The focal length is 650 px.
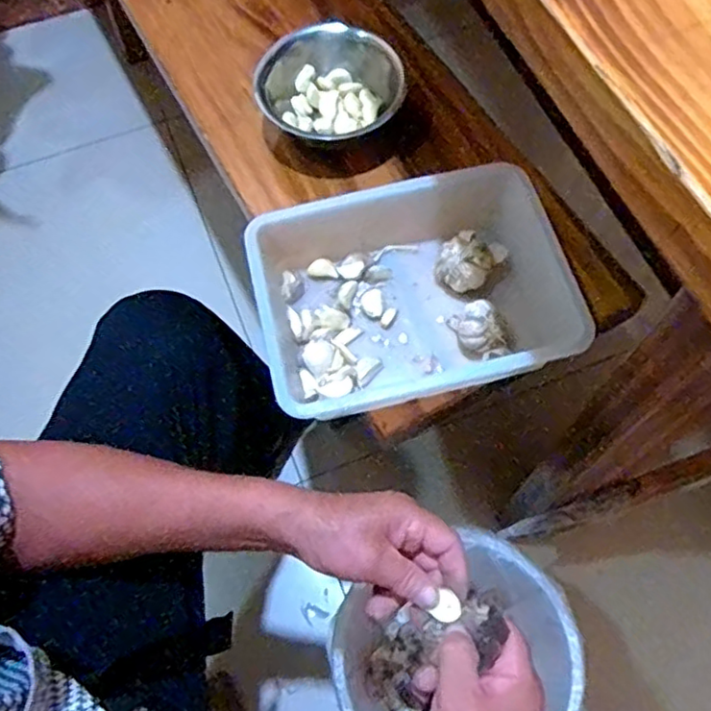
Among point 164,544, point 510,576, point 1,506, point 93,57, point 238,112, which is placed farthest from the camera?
point 93,57

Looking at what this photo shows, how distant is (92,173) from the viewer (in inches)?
50.83

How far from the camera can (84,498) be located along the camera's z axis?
0.436 m

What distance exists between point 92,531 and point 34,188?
3.385 ft

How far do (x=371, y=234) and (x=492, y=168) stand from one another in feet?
0.429

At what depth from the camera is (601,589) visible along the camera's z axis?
920mm

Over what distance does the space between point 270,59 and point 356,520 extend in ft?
1.731

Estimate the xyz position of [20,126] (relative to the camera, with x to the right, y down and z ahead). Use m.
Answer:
(-0.667, -0.456, 1.288)

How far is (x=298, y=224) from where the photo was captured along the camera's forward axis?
2.011ft

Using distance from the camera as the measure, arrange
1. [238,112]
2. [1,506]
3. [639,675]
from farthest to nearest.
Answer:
[639,675], [238,112], [1,506]

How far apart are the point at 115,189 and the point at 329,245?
80.6 centimetres

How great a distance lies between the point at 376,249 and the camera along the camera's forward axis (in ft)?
2.153

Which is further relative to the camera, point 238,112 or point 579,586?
point 579,586

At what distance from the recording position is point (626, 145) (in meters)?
0.298

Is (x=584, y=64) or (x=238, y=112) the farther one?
(x=238, y=112)

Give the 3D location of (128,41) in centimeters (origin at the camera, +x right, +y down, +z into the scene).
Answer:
(-46.9, -64.8, 133.6)

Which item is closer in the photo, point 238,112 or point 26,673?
point 26,673

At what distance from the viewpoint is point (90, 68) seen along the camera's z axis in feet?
4.554

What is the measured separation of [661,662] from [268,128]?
0.878 metres

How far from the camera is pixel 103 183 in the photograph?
1.283 metres

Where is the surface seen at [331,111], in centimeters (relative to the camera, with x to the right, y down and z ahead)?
(-2.7, -27.8, 73.8)

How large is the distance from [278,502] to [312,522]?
2.8cm

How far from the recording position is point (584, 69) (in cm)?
31.3
